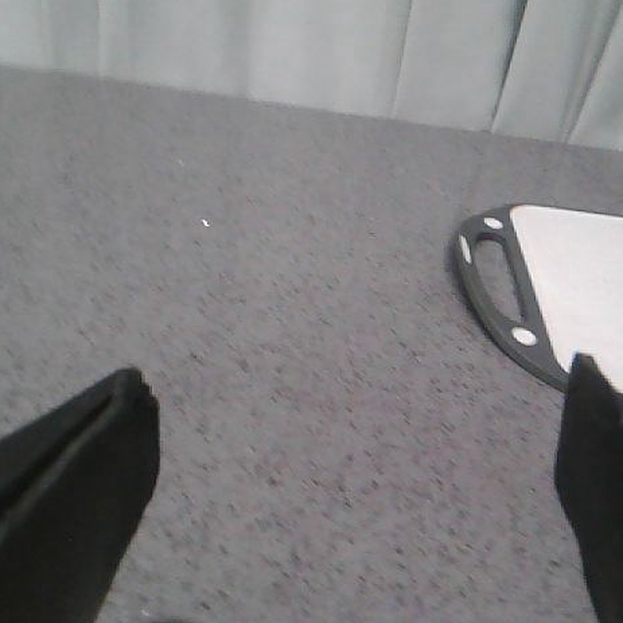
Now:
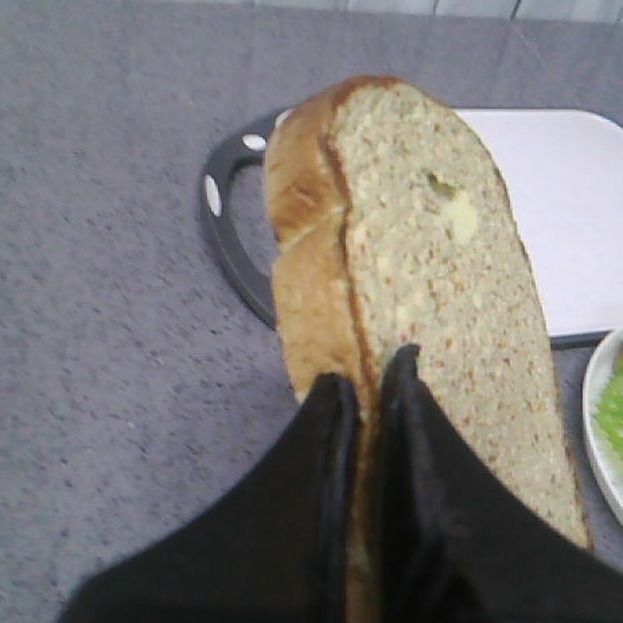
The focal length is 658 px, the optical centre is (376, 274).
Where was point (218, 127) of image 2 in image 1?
[462, 210]
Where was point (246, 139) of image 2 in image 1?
[487, 220]
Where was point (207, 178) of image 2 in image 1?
[461, 236]
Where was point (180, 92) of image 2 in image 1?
[433, 184]
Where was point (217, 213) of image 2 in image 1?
[468, 262]
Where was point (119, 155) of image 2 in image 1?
[387, 219]
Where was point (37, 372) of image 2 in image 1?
[328, 348]
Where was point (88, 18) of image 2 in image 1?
[365, 129]
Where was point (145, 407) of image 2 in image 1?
[407, 388]
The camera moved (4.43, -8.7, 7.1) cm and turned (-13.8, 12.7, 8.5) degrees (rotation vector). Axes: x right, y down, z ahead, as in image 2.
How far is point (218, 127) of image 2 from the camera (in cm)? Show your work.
Same point in image 1: (462, 210)
Lens distortion: small
Corrected for the turn = (462, 210) rotated by (13.8, -12.7, -8.5) degrees = (293, 41)
Shift in y = 41 - 127 = -86 px
Pixels from centre = 41 - 274 = -233 px
Depth = (focal length * move down - pixels from centre * move ahead) / shift = (658 * (-8.7) - (-233) * 7.1) / (-86) = (-5724.6 - (-1654.3)) / (-86) = -4070.3 / (-86) = 47.3 cm
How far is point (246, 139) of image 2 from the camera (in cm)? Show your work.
Same point in image 1: (487, 220)
Lens distortion: small
Corrected for the turn = (487, 220) rotated by (13.8, -12.7, -8.5) degrees = (320, 50)
Shift in y = 50 - 139 = -89 px
Pixels from centre = 50 - 274 = -224 px
Depth = (focal length * move down - pixels from centre * move ahead) / shift = (658 * (-8.7) - (-224) * 7.1) / (-89) = (-5724.6 - (-1590.4)) / (-89) = -4134.2 / (-89) = 46.5 cm
